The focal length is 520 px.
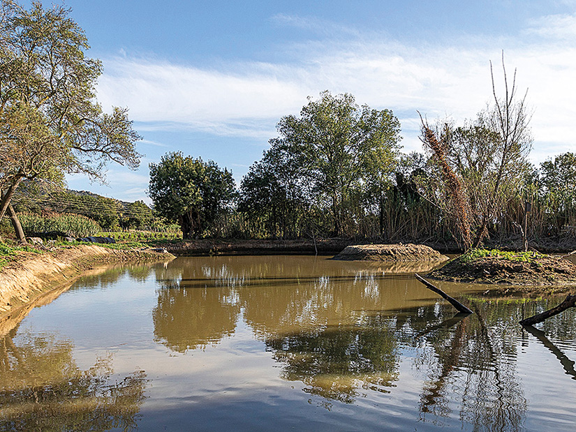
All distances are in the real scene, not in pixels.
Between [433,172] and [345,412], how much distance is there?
76.5 ft

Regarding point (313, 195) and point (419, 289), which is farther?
point (313, 195)

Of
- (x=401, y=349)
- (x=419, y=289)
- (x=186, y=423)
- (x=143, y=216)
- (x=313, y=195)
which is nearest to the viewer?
(x=186, y=423)

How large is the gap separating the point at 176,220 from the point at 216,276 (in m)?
25.1

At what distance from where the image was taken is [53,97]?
89.0 ft

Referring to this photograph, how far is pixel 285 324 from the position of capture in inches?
476

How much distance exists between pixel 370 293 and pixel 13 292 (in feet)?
35.9

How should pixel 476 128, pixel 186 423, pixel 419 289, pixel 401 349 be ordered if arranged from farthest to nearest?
pixel 476 128, pixel 419 289, pixel 401 349, pixel 186 423

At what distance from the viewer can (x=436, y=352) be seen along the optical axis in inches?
348

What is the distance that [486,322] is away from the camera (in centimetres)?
1147

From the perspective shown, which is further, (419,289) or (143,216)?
(143,216)

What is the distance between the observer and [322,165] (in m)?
46.0

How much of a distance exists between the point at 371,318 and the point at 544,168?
143ft

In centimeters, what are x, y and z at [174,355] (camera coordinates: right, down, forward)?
(-198, 251, 922)

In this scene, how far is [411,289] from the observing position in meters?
18.1

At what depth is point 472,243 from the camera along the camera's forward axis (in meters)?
24.6

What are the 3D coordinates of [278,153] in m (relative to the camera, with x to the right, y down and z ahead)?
(-0.63, -5.51, 48.84)

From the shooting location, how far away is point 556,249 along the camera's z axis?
34.7 metres

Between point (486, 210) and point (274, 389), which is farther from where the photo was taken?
point (486, 210)

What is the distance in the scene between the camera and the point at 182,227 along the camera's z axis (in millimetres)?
48734

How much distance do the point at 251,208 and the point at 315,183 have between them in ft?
21.3

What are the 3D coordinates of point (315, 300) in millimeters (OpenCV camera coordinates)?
(891, 2662, 15926)

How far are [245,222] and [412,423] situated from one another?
144 ft
